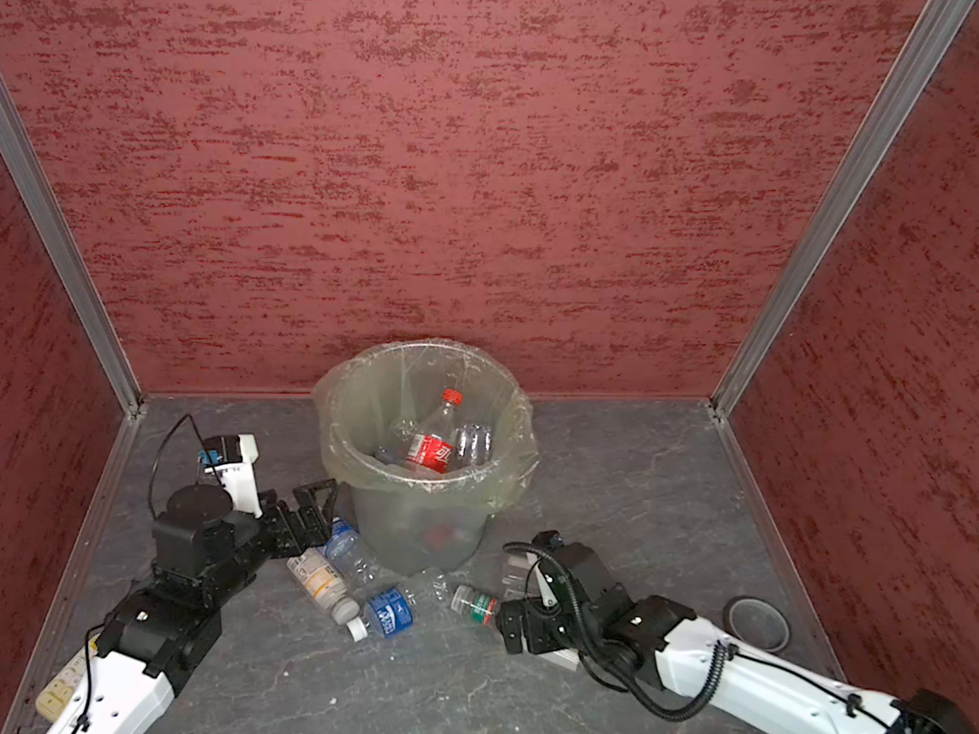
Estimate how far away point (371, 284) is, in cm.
105.9
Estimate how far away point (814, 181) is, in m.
0.924
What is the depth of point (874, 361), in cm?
88.2
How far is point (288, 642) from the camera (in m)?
0.925
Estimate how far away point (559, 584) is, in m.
0.681
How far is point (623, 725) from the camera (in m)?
0.847
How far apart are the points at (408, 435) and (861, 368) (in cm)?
67.0
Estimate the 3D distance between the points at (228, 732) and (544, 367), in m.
0.831
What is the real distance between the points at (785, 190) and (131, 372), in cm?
117.8
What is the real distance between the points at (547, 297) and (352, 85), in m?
0.467
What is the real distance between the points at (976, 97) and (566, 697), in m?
0.890
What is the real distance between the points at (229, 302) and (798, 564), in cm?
108.4
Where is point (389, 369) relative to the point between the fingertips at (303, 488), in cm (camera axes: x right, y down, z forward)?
10.1, -16.7, 15.6
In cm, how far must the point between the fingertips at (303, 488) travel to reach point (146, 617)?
26.1
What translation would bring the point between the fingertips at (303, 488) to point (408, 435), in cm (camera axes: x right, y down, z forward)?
13.1, -7.2, 21.9
